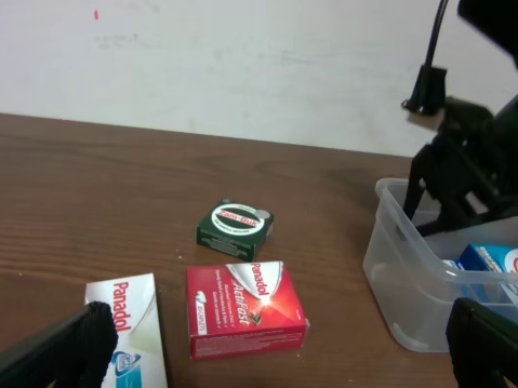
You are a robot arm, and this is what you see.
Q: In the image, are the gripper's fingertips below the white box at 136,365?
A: no
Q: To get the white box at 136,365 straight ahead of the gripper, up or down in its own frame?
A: down
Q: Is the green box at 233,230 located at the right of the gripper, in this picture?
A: no
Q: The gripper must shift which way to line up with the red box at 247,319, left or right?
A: left
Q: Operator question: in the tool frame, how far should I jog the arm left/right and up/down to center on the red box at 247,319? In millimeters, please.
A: left by 19 mm and down by 126 mm
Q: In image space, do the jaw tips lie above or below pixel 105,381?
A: above
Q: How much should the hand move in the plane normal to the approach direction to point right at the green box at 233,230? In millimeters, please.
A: left by 41 mm and down by 118 mm
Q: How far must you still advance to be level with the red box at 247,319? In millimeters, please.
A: 123 mm
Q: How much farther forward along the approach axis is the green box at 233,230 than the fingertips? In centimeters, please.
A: 23.3 cm
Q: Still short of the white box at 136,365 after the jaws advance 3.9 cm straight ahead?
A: yes
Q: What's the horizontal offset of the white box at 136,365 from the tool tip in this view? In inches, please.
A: left by 3.4 in
